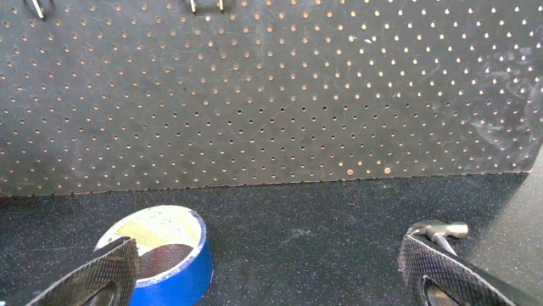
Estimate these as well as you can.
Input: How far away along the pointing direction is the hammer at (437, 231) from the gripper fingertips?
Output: 14.3 centimetres
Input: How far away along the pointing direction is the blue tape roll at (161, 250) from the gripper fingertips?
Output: 13.2 centimetres
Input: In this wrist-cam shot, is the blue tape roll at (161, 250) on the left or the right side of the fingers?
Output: left
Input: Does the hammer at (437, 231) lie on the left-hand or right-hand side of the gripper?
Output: right
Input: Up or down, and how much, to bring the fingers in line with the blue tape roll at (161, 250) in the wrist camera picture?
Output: down: 14.9 centimetres
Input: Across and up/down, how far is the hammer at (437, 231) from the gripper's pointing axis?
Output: right: 16.9 centimetres, then down: 13.0 centimetres
